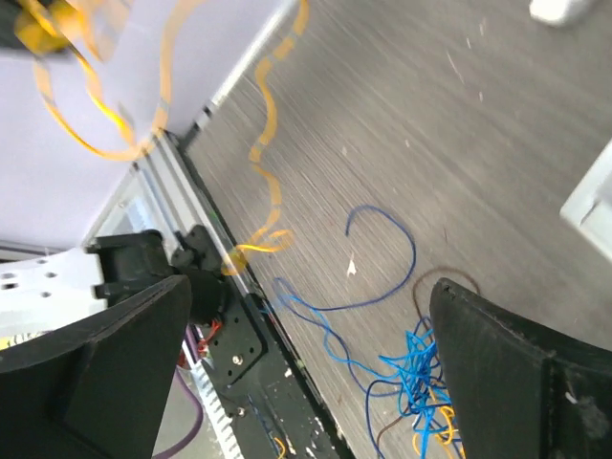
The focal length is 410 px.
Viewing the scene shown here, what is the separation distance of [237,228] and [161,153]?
0.226 m

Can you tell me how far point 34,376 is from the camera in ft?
0.224

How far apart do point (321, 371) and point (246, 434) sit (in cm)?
11.5

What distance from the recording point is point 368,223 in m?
0.393

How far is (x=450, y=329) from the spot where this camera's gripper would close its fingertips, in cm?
5.1

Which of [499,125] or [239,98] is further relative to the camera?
[239,98]

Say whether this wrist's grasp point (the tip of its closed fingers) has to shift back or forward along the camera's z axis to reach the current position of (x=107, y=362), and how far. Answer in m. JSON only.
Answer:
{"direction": "back", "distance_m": 0.058}

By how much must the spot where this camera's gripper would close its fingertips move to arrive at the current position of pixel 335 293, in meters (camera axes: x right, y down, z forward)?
(0.028, 0.042, 0.250)

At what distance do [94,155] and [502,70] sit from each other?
1.874ft

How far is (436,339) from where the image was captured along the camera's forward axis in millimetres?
139

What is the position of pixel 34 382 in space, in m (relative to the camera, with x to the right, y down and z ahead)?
(-0.045, 0.025, 0.068)

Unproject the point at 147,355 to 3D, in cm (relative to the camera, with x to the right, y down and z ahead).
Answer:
(-4.3, 3.4, 11.3)

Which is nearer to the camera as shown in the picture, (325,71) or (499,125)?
(499,125)

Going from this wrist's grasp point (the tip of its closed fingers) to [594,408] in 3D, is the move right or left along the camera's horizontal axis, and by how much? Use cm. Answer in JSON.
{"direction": "right", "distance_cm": 4.3}

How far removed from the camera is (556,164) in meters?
0.303

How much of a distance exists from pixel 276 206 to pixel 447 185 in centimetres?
19.4

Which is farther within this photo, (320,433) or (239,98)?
(239,98)

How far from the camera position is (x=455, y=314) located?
0.393 ft

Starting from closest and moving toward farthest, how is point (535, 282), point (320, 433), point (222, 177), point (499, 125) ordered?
point (535, 282) < point (499, 125) < point (320, 433) < point (222, 177)

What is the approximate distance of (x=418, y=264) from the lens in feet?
1.161

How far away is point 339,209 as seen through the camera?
1.364 feet

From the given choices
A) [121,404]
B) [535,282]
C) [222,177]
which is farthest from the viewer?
[222,177]

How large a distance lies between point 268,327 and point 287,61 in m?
0.318

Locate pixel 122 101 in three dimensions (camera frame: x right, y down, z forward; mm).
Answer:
(-264, -184, 603)

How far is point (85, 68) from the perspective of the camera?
548 mm

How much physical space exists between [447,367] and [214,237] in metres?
0.428

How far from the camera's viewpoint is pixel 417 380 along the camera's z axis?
27.8cm
